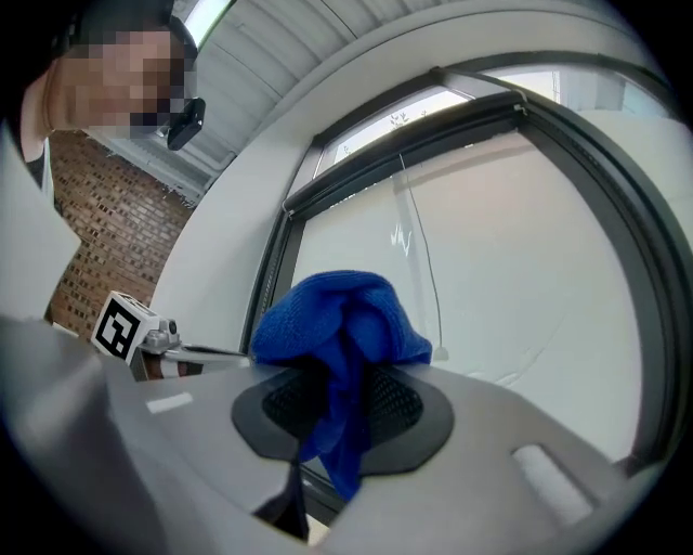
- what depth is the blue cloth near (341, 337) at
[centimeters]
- approximately 8.8 cm
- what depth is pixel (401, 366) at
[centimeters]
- approximately 7.9 cm
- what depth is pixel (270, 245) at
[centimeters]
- approximately 56.6 cm
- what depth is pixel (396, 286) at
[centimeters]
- approximately 31.1 cm
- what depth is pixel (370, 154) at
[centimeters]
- approximately 39.8 cm
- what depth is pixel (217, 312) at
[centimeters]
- approximately 40.5 cm
